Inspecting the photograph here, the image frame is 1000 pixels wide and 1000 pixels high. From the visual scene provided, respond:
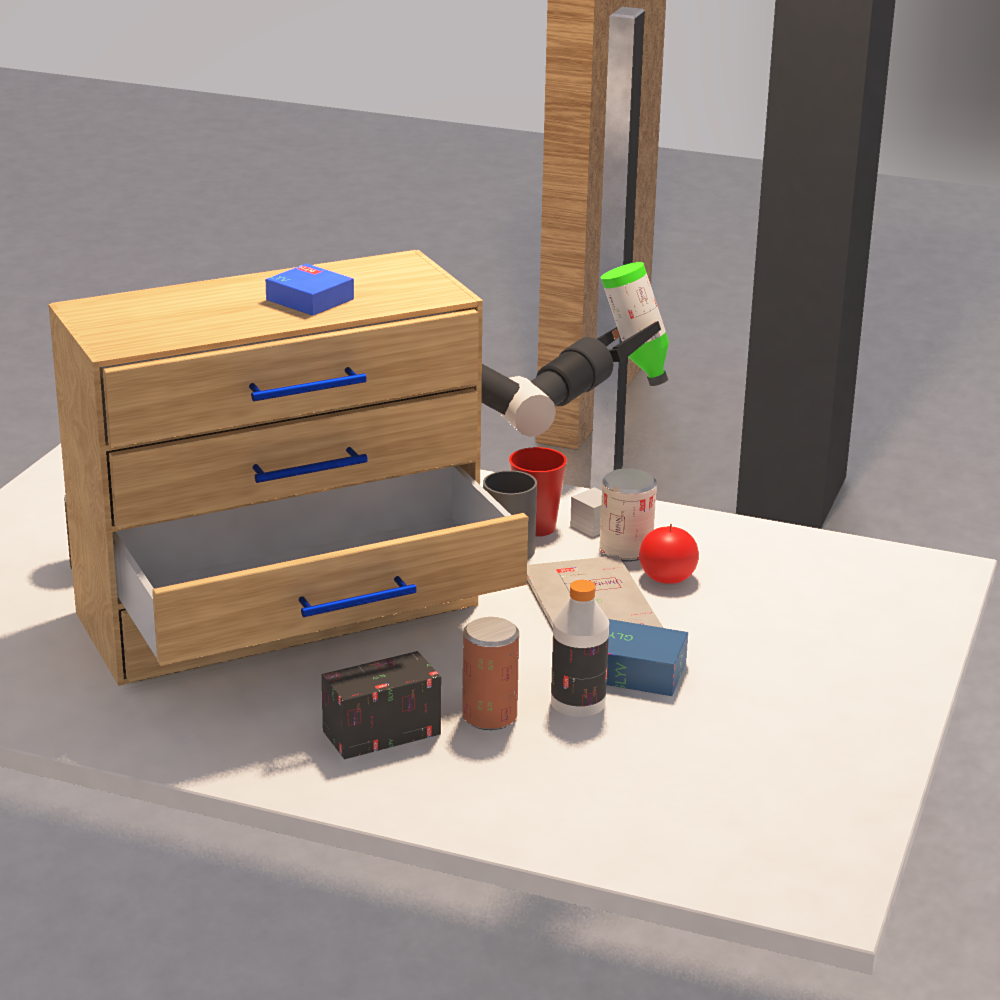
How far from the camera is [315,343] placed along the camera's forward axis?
2.40m

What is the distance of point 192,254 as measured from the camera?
19.968 feet

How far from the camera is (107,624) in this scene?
2.49m

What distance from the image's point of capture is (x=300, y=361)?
240.5cm

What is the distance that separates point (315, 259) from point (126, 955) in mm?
3183

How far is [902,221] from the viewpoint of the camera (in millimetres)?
6464

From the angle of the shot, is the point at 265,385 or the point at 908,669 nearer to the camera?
the point at 265,385

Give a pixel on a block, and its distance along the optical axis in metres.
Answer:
[586, 511], 2.858 metres

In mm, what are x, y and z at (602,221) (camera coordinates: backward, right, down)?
(-3820, 192, -521)

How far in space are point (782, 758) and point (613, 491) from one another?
52.3 centimetres

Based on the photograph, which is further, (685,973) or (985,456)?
(985,456)

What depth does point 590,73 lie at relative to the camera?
4.50 m

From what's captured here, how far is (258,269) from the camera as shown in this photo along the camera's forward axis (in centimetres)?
598.2

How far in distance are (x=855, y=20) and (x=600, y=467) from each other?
1.02m

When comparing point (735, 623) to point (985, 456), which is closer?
point (735, 623)

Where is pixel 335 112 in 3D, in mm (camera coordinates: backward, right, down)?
(-7448, -600, -1414)

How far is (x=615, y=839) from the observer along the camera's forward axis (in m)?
2.23

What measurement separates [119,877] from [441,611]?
105.4cm
